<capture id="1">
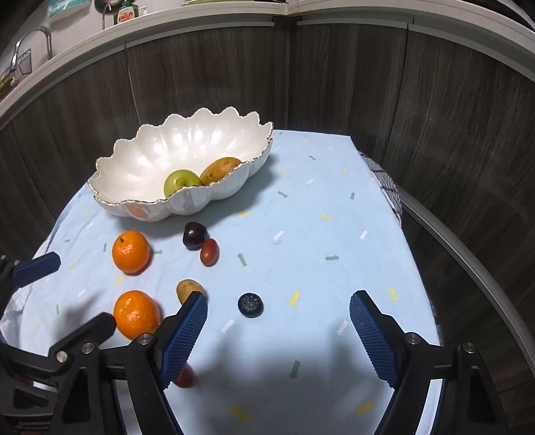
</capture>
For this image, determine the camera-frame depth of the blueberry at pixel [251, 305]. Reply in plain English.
About 6.6in.
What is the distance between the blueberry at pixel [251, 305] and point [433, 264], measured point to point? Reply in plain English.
Estimated: 14.7in.
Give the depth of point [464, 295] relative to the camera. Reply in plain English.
It's 10.5in away.
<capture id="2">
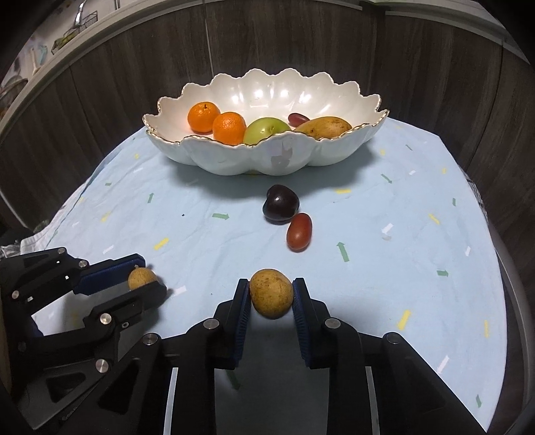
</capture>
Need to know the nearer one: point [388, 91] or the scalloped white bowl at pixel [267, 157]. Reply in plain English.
The scalloped white bowl at pixel [267, 157].
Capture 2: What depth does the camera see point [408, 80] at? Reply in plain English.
Around 11.7in.
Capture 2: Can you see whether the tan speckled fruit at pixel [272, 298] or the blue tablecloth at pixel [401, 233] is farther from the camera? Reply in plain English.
I'd go with the blue tablecloth.
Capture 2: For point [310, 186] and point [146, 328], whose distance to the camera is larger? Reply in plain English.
Farther: point [310, 186]
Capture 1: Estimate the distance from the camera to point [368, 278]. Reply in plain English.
Estimated at 7.3in.
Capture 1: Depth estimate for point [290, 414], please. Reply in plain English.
Point [290, 414] sits about 4.2in away.
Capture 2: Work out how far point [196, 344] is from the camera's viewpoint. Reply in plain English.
Roughly 2.5in from the viewpoint.
